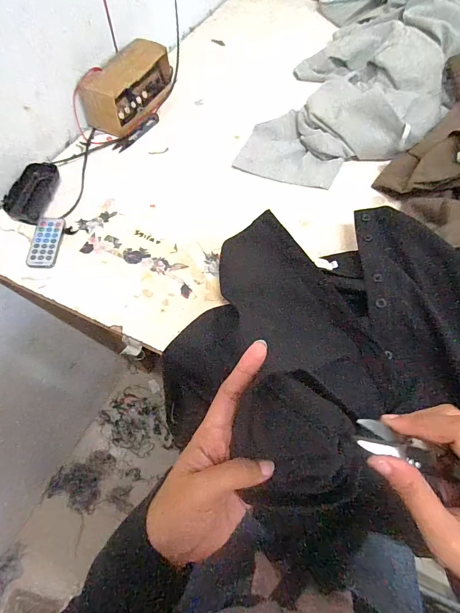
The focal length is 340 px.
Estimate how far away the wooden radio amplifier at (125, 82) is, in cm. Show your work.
Endpoints: (86, 121), (168, 59)
Actual size ≈ 18.8 cm
Apparent size = √((168 - 86)² + (121 - 59)²) = 103 px
Depth = focal length · actual size / apparent size = 340 · 18.8 / 103 = 62.1 cm
